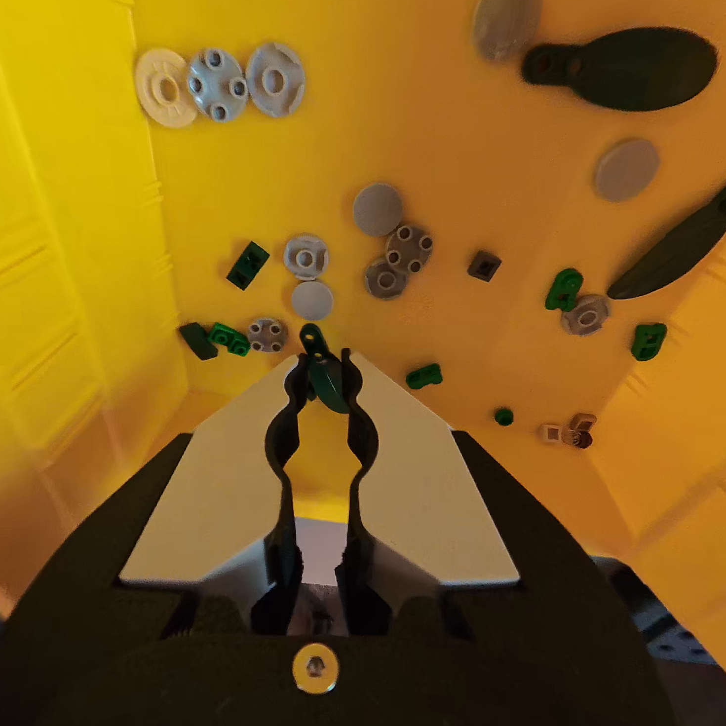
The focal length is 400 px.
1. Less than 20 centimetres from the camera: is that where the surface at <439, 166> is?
Yes.
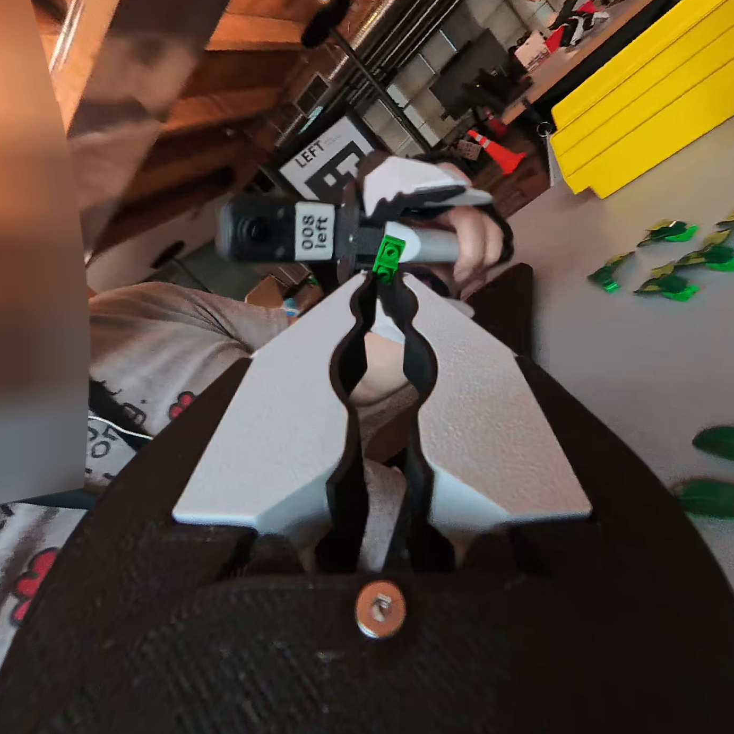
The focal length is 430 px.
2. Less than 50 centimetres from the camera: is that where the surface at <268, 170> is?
No.
